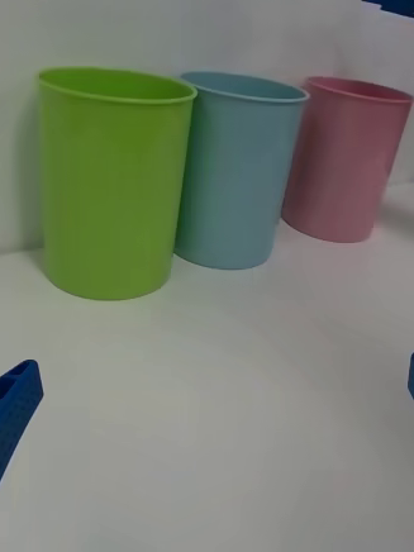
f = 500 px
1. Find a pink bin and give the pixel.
column 347, row 160
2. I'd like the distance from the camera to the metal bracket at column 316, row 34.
Not in the image
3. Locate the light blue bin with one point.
column 237, row 172
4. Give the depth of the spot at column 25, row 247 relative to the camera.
599 millimetres
